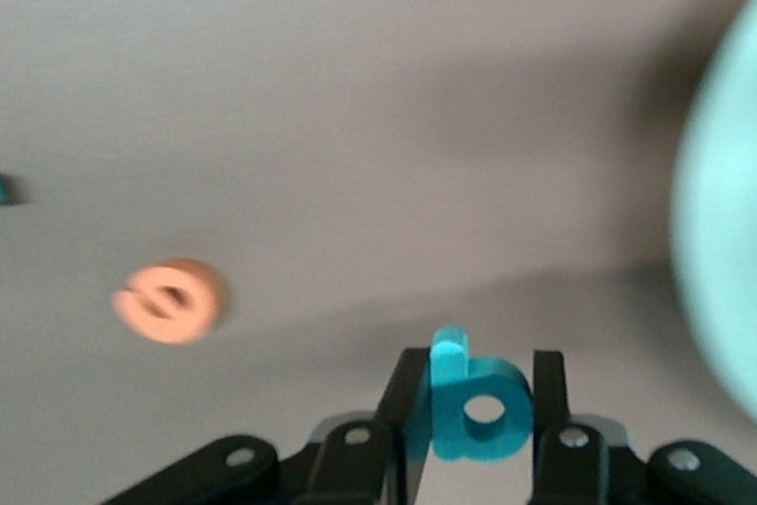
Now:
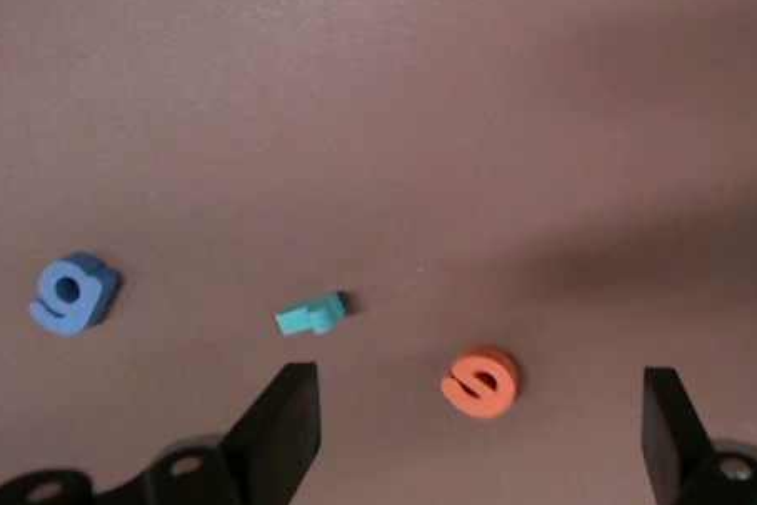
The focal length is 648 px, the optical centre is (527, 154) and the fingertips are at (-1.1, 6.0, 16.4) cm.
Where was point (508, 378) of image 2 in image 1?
[208, 299]
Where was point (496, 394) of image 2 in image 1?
[187, 315]
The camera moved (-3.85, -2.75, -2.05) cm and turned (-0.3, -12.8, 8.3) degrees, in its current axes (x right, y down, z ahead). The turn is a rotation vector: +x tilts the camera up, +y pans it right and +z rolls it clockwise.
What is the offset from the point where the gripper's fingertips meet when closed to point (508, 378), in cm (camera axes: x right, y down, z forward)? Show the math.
Match in image 1: (208, 299)
Lens distortion: small
Corrected for the turn = (208, 299) rotated by (0.3, 12.8, -8.3) degrees = (394, 316)
Parallax in x = 394 - 508 = -114 px
Pixels from centre = 394 - 527 = -133 px
Depth = (focal length × move right - pixels from centre × move ahead) / parallax = (648 × (-3.85) - (-133) × (-2.05)) / (-114) = (-2494.8 - 272.65) / (-114) = -2767.45 / (-114) = 24.3 cm
Right of the camera = (x - centre x) × depth / focal length = (508 - 527) × 24.3 / 648 = -0.7 cm
Down from the camera = (y - centre y) × depth / focal length = (378 - 154) × 24.3 / 648 = 8.4 cm
From the fingertips = (right, down, depth) - fingertips = (-0.7, 8.4, 24.3) - (-1.1, 6.0, 16.4) = (0.4, 2.4, 7.9) cm
Is that point where the fingertips would close? no
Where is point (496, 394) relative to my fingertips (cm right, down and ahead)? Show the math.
Match in image 1: (187, 315)
Lens distortion: small
Corrected for the turn = (187, 315) rotated by (0.3, 12.8, -8.3) degrees = (378, 332)
Parallax in x = 378 - 496 = -118 px
Pixels from centre = 378 - 527 = -149 px
Depth = (focal length × move right - pixels from centre × move ahead) / parallax = (648 × (-3.85) - (-149) × (-2.05)) / (-118) = (-2494.8 - 305.45) / (-118) = -2800.25 / (-118) = 23.7 cm
Right of the camera = (x - centre x) × depth / focal length = (496 - 527) × 23.7 / 648 = -1.1 cm
Down from the camera = (y - centre y) × depth / focal length = (394 - 154) × 23.7 / 648 = 8.8 cm
From the fingertips = (right, down, depth) - fingertips = (-1.1, 8.8, 23.7) - (-1.1, 6.0, 16.4) = (0.0, 2.8, 7.3) cm
Is that point where the fingertips would close? no
